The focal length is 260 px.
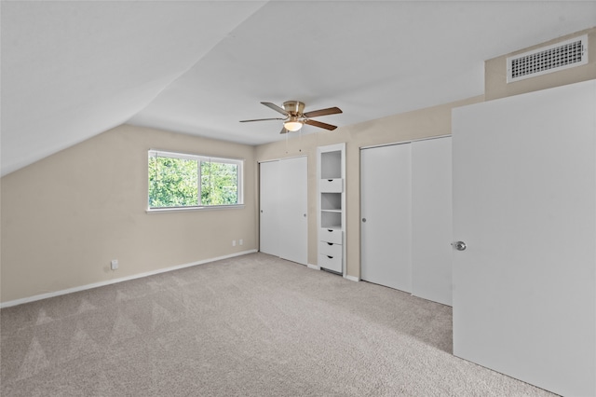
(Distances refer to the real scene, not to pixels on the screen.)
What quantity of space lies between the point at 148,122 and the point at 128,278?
2.32 m

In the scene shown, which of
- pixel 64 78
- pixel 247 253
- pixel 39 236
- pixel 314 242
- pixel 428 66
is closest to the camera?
pixel 64 78

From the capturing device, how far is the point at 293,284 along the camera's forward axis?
12.2 ft

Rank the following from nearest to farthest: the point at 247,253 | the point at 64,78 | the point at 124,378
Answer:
1. the point at 64,78
2. the point at 124,378
3. the point at 247,253

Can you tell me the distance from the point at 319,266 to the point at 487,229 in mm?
2822

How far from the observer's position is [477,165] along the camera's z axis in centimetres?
199

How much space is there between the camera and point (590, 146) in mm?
1584

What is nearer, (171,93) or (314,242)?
(171,93)

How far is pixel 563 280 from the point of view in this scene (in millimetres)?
1667

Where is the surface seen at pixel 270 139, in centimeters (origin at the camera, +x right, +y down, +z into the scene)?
(-52, -113, 498)

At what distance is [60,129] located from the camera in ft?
6.82

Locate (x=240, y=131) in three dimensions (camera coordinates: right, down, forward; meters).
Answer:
(-0.95, -1.10, 4.32)

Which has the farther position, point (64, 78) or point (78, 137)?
point (78, 137)

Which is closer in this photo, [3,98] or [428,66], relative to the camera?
[3,98]

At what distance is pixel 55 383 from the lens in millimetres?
1786

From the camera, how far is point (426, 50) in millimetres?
1907

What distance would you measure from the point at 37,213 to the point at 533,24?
5082 mm

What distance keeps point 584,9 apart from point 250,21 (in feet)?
6.39

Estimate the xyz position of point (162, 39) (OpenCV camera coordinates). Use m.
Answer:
(-0.66, -0.78, 1.28)

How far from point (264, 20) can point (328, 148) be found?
2812mm

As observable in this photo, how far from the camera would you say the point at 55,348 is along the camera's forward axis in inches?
85.9

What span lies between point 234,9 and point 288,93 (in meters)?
1.38

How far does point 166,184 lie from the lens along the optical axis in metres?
4.39
